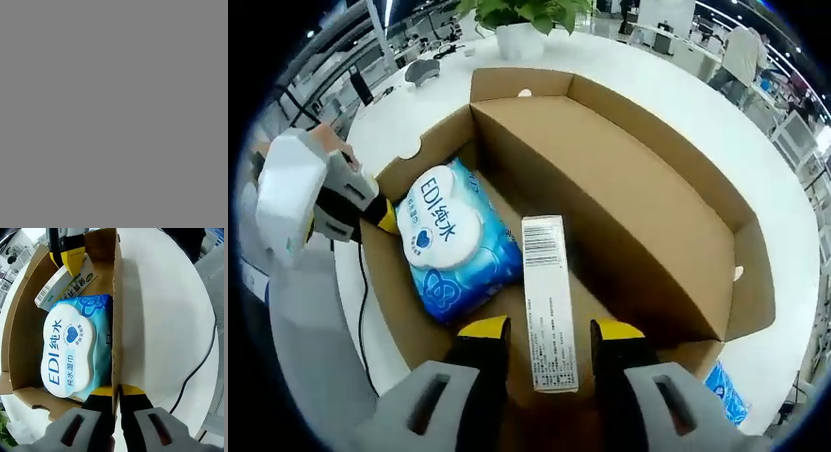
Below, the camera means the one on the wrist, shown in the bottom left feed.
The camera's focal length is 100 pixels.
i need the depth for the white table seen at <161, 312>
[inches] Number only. 5.4
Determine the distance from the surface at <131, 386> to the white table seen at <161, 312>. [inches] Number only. 4.6
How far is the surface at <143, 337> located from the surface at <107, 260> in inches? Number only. 7.3
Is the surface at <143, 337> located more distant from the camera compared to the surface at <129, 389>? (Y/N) Y
